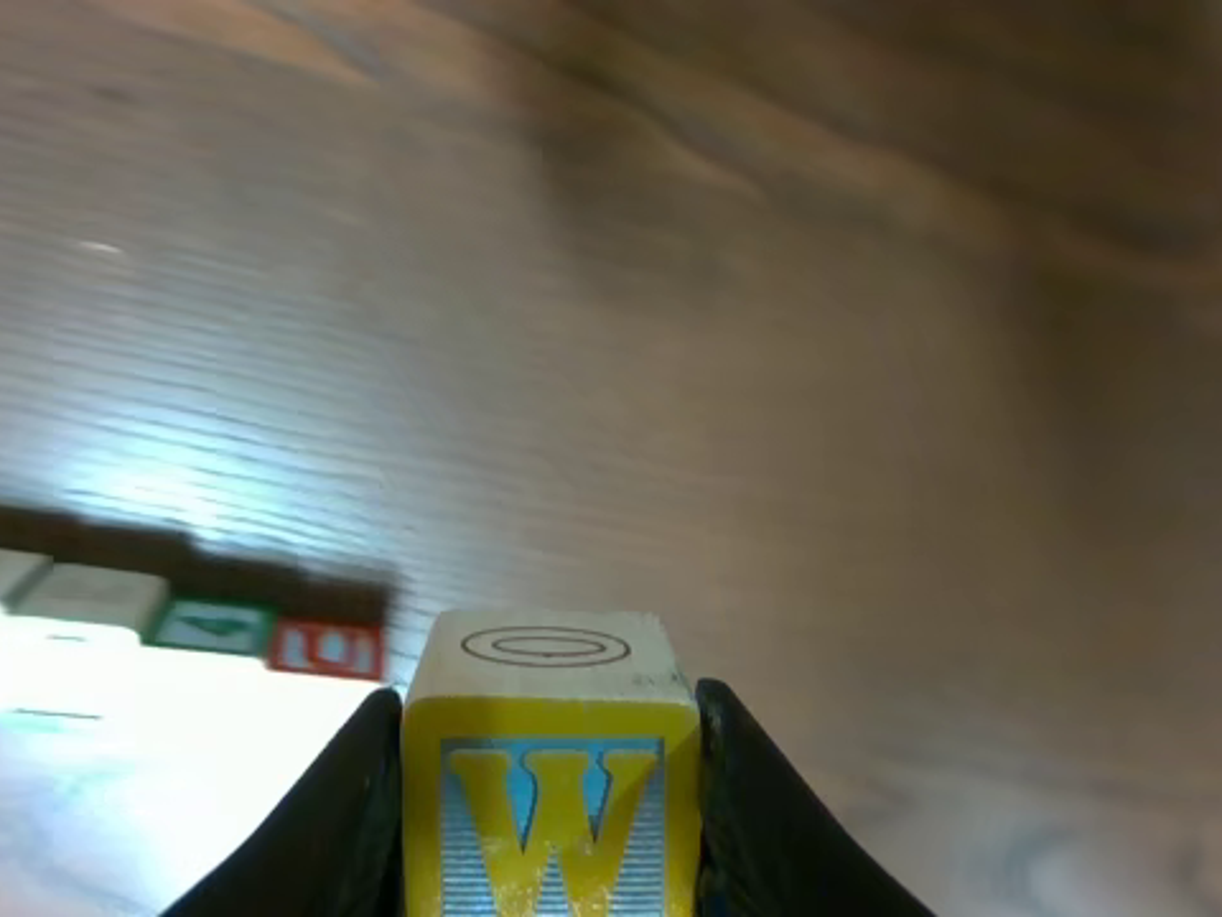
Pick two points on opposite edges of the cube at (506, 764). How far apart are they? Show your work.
Real size ≈ 2.9 cm
Edge pixels: (403, 764), (698, 764)
Apparent size = 698 − 403 = 295 px
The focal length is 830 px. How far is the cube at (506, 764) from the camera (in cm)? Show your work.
Distance from the camera = focal length × real size / apparent size = 830 × 2.9 / 295 = 8.2 cm
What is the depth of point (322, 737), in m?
0.24
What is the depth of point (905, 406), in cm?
24.3
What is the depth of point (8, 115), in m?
0.19
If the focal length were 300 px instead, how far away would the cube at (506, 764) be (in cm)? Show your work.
Distance from the camera = focal length × real size / apparent size = 300 × 2.9 / 295 = 2.9 cm
